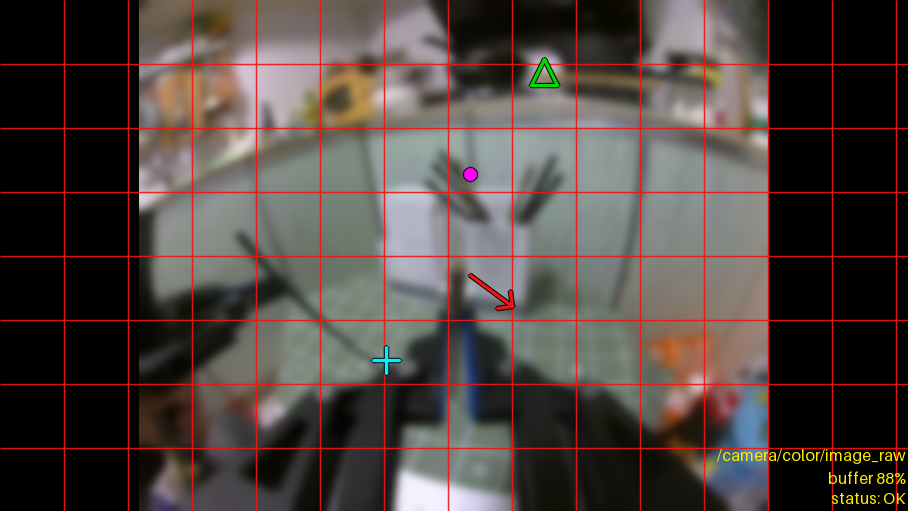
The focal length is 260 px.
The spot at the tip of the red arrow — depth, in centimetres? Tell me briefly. Depth: 38.6 cm.
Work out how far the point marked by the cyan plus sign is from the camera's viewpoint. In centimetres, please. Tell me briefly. 34.9 cm, roughly.
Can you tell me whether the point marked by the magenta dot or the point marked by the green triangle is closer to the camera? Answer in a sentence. The point marked by the magenta dot is nearer.
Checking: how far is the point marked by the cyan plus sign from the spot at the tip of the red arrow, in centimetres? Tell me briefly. Approximately 20.2 cm.
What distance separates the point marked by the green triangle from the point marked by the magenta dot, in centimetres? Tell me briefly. 70.5 cm
